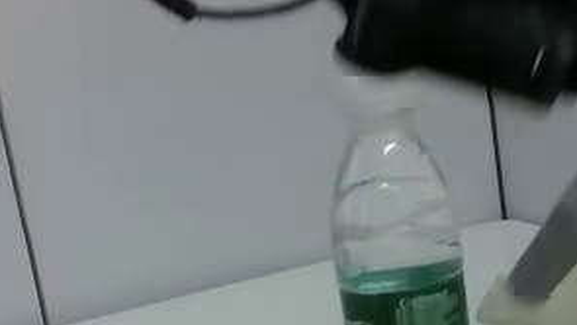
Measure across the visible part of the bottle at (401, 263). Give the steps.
True size: about 5.9 cm
Opposite edges: (336, 271), (462, 257)
Apparent size = sqrt((462 - 336)^2 + (271 - 257)^2) = 127 px
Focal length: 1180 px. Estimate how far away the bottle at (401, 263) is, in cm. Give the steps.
Depth = focal length * true size / apparent size = 1180 * 5.9 / 127 = 54.8 cm
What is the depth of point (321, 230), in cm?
97.4
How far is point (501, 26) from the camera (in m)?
0.350
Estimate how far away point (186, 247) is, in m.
0.937
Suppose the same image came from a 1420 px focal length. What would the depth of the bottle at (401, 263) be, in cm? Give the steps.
Depth = focal length * true size / apparent size = 1420 * 5.9 / 127 = 66.0 cm
